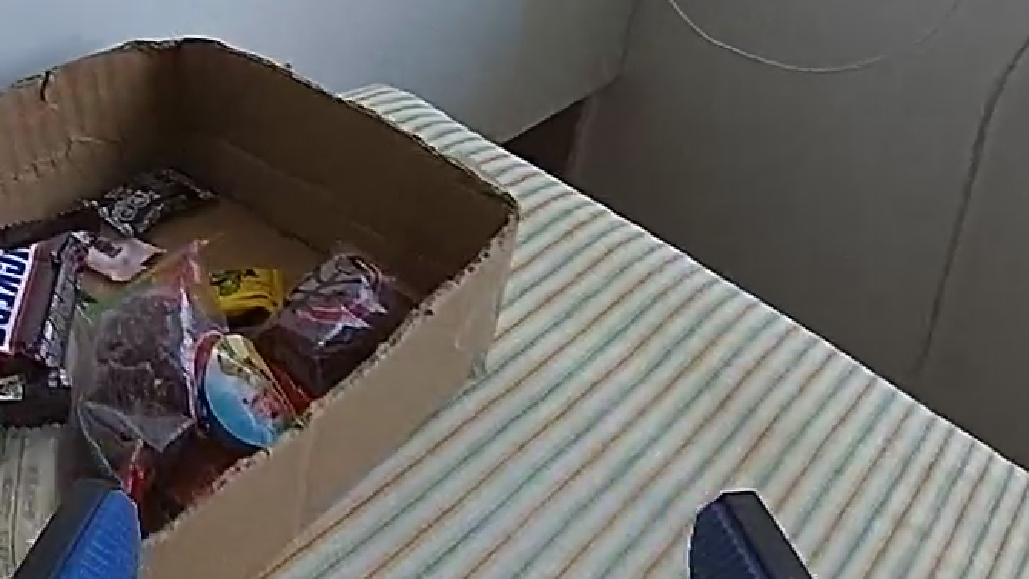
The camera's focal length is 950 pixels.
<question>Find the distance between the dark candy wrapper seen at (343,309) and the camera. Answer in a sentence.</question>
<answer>I'd say 26.6 cm.</answer>
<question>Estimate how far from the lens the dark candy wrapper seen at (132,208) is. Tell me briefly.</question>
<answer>Close to 33.5 cm.</answer>
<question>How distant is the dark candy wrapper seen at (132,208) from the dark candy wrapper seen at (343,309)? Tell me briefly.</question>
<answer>About 11.2 cm.</answer>
